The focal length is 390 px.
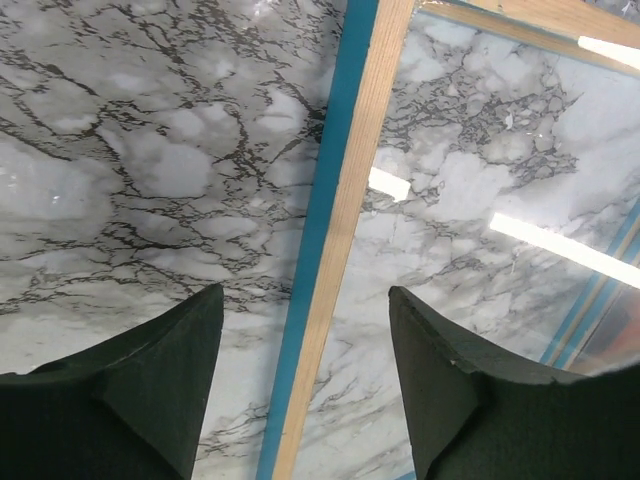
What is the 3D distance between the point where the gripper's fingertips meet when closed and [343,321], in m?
0.090

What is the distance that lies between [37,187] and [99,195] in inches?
0.70

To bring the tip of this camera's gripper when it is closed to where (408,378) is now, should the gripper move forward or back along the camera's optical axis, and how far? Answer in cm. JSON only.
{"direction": "back", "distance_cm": 3.3}

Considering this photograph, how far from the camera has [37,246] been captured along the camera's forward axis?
0.135 metres

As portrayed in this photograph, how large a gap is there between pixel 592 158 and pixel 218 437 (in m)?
0.307

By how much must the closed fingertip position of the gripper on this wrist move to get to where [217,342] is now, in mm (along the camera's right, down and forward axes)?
(-31, 16, -9)

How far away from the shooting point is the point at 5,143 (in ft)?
0.384

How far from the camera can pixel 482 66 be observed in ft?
0.604

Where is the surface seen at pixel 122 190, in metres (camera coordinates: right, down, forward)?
(-0.072, -0.019, 0.139)

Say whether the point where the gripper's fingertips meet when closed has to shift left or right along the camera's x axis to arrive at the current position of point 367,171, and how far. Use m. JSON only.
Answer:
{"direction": "right", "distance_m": 0.026}

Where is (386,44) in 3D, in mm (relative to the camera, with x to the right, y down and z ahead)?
(23, -71, 139)

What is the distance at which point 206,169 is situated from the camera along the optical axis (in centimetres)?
14.9

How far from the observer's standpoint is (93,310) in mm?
157

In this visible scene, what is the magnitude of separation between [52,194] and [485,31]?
18.8 centimetres

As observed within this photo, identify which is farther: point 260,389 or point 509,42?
point 260,389

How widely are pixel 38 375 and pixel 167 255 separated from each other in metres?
0.095

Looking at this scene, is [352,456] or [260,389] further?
[352,456]

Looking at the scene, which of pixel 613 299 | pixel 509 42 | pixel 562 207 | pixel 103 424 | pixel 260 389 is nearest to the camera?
pixel 103 424

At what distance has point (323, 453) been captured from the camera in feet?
0.995

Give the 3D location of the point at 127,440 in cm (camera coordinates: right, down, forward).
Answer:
(-3.9, 3.9, 7.6)

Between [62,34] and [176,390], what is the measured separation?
0.343 ft

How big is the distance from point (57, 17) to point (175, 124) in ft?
0.137

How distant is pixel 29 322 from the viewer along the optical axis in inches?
5.81

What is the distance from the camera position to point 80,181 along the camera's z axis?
13.1 centimetres

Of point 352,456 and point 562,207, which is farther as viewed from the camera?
point 352,456

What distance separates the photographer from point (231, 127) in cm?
14.6

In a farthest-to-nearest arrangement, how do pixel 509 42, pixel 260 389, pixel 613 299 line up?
pixel 613 299 → pixel 260 389 → pixel 509 42
